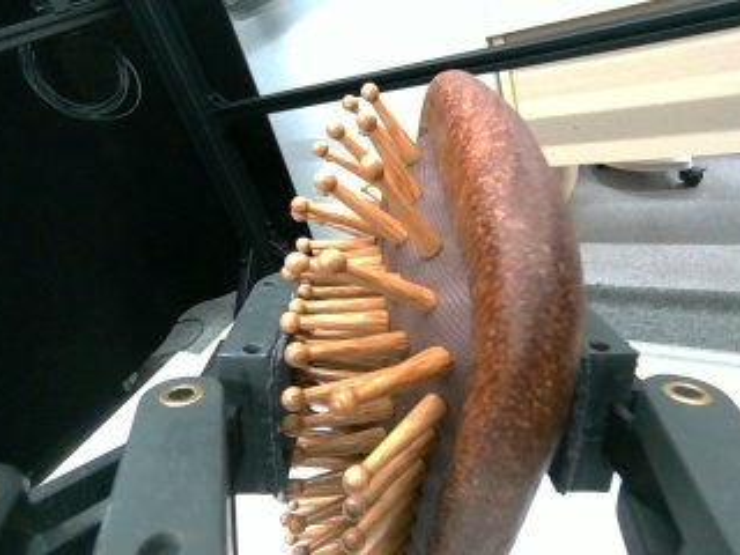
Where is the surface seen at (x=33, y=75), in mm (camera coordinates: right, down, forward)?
(-767, -461, 1122)

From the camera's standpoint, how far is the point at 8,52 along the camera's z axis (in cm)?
106.3

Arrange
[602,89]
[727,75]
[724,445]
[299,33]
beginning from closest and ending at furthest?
1. [724,445]
2. [727,75]
3. [602,89]
4. [299,33]

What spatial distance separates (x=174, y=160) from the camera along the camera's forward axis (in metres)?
1.431

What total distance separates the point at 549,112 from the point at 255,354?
1311 mm

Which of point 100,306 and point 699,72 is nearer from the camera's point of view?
point 699,72

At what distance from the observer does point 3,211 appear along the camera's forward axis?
111.2cm

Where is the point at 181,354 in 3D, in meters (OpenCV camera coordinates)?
(-0.211, 0.087, 0.558)

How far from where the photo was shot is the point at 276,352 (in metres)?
0.083

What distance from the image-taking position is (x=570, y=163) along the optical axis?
1292 mm

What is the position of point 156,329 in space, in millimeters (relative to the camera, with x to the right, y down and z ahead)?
(-633, 154, 1473)

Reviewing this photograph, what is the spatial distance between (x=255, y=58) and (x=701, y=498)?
1.629 meters

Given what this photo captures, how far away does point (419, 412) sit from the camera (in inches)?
3.09

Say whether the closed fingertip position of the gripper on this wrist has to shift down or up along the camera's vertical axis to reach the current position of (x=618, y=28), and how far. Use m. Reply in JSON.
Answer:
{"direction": "up", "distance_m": 0.396}

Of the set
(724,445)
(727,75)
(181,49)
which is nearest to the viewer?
(724,445)

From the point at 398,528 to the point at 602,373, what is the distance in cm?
4.2

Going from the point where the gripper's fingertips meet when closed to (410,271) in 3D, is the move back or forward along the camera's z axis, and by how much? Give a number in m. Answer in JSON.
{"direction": "back", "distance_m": 0.022}

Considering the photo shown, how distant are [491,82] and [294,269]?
4.193ft

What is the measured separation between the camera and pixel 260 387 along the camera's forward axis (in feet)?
0.262

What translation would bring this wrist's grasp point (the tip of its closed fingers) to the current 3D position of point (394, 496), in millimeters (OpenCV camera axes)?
(-3, 29, -32)

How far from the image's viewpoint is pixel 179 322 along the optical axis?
1549 mm

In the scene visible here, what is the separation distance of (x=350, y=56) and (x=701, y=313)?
107.8 cm

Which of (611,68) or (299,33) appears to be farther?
(299,33)

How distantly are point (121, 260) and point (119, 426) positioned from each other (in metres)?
0.991

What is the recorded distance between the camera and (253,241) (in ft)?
4.949

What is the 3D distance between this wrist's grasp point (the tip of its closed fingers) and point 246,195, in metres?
1.404

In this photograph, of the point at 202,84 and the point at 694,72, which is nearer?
the point at 694,72
